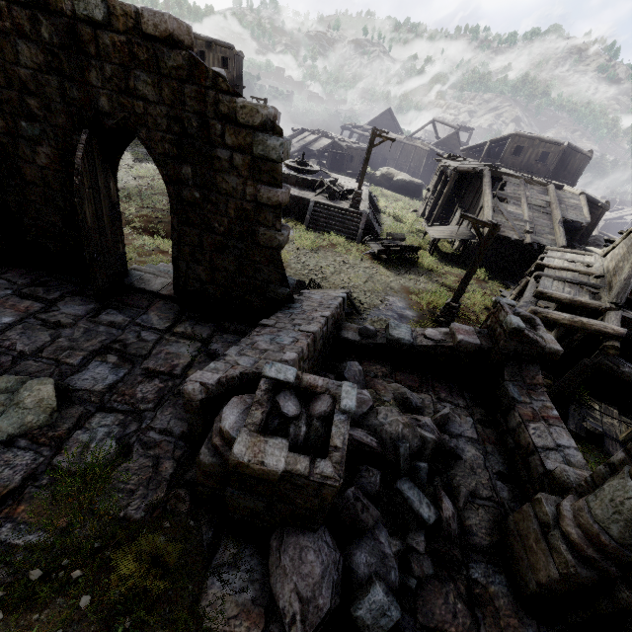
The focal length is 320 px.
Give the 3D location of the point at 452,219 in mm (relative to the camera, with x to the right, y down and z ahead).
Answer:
(11950, -8412, 27609)

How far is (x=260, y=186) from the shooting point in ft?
22.3

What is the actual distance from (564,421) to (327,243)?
14.5 m

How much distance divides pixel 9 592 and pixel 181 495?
1.92 m

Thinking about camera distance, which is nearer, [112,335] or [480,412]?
[112,335]

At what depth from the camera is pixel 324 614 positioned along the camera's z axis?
3908mm

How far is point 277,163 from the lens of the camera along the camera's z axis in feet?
21.4

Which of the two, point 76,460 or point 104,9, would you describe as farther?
point 104,9

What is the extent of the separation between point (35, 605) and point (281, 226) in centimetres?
720

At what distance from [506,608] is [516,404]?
373 cm

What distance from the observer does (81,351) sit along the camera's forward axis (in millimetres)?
6637

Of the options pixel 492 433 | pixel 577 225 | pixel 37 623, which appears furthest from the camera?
pixel 577 225

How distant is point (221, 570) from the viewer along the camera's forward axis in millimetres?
4191

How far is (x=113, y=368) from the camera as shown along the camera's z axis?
644cm

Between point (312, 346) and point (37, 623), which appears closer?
point (37, 623)

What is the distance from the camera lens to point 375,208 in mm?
28891

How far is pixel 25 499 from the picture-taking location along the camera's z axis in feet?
14.3

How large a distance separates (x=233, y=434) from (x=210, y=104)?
6.10 meters

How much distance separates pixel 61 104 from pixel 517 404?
11608 millimetres

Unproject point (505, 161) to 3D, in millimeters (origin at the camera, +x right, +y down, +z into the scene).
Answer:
(19244, -15726, 32156)

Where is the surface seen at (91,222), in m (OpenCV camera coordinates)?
(-4.94, -2.05, 6.95)

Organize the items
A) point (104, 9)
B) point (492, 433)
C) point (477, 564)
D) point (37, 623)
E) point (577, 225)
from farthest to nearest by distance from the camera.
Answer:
1. point (577, 225)
2. point (492, 433)
3. point (104, 9)
4. point (477, 564)
5. point (37, 623)

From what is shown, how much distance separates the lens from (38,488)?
4488 millimetres
